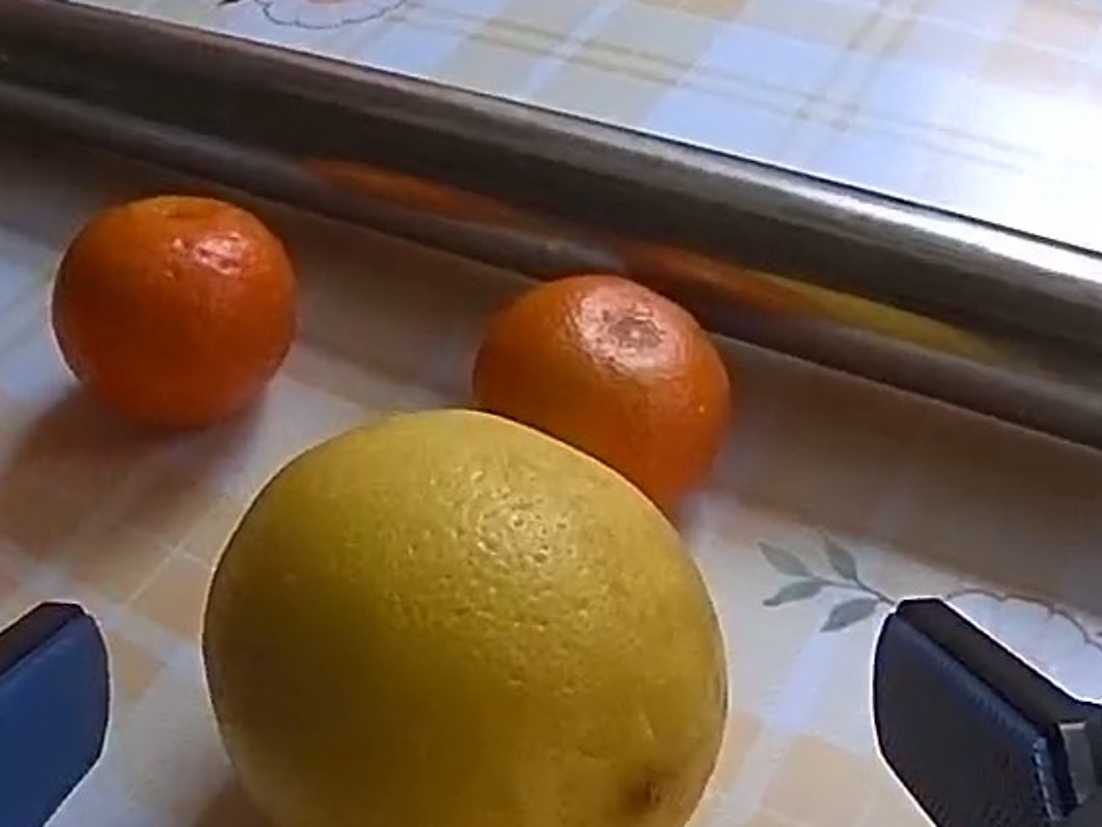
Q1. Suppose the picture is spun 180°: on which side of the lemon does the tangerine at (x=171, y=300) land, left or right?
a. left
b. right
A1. b. right

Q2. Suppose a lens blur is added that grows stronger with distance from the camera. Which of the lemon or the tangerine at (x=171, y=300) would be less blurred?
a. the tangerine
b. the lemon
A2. b. the lemon

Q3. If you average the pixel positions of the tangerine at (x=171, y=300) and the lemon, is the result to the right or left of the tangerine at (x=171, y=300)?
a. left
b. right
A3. b. right

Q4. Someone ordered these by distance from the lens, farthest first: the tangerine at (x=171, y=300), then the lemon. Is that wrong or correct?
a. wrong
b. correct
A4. b. correct

